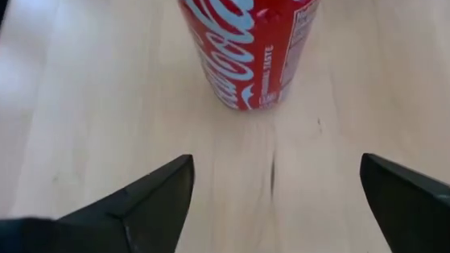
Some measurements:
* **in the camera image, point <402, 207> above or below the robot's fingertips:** below
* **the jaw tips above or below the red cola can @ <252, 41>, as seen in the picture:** below
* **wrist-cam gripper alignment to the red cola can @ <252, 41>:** left by 10 mm, then up by 50 mm
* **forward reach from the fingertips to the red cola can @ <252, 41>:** 21 mm
